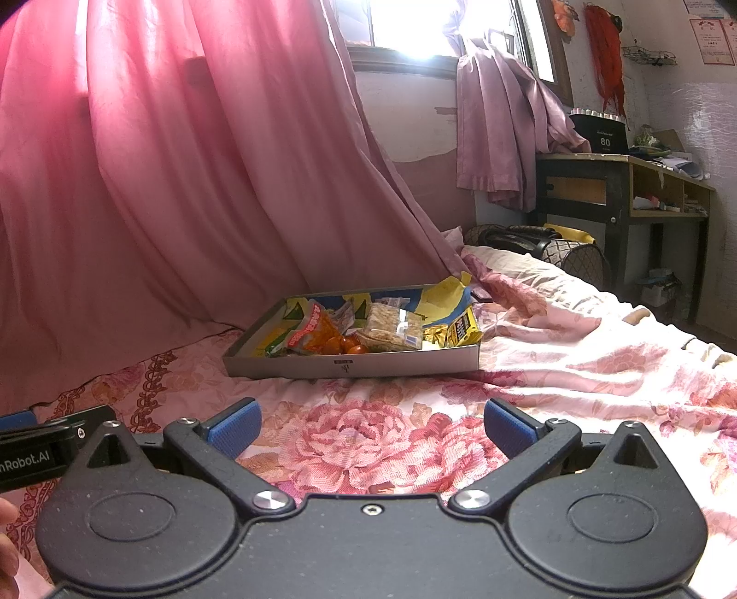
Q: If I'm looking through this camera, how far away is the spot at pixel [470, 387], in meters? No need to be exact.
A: about 0.39m
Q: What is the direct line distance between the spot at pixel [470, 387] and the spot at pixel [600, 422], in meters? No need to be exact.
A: about 0.16m
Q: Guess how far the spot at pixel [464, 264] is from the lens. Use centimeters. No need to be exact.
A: about 66cm
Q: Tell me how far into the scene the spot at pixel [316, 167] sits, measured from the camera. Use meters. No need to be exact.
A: about 0.64m
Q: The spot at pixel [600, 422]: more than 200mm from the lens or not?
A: yes
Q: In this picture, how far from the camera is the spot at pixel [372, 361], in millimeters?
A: about 419mm
